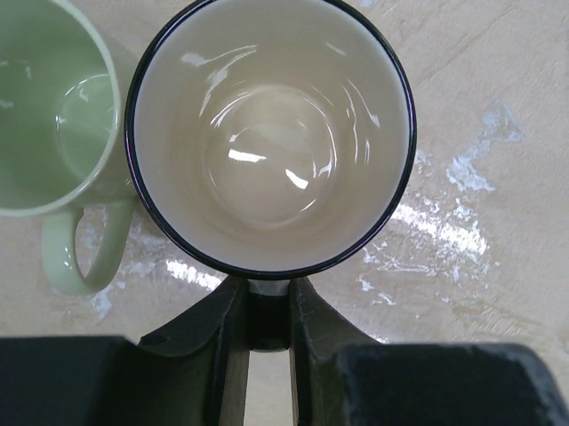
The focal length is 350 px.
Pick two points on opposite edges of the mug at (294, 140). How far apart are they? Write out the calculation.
Physical size ≈ 8.9 cm
Opposite edges: (126, 140), (415, 140)
Size in the image = 415 − 126 = 289 px
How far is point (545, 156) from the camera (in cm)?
21.8
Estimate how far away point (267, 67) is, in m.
0.126
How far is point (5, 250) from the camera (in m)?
0.225
